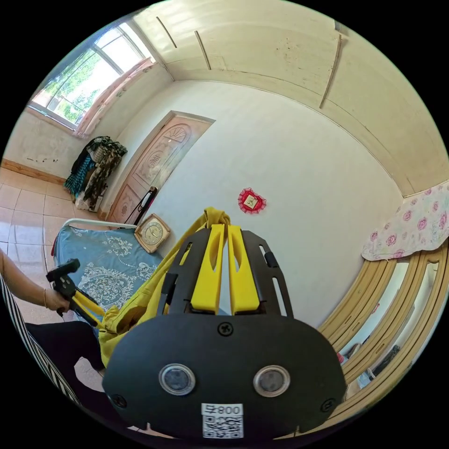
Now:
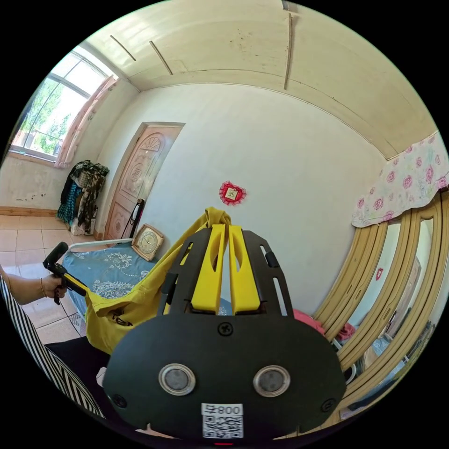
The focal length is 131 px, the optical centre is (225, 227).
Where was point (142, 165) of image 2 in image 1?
[163, 153]
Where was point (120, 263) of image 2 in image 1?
[119, 249]
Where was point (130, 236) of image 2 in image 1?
[135, 223]
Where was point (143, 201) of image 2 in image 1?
[156, 190]
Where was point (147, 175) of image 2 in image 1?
[165, 164]
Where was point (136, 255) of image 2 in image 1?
[137, 244]
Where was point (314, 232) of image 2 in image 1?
[325, 257]
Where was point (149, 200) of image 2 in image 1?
[162, 190]
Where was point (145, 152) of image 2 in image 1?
[168, 141]
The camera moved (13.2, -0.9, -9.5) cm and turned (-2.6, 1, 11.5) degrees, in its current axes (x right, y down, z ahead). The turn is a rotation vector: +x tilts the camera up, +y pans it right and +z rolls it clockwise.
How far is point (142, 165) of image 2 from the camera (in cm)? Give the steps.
Same point in image 1: (163, 153)
Lens distortion: too large to triangulate
Depth: about 202.8 cm
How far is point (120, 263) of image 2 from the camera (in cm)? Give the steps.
Same point in image 1: (119, 249)
Lens distortion: too large to triangulate
Depth: about 117.7 cm
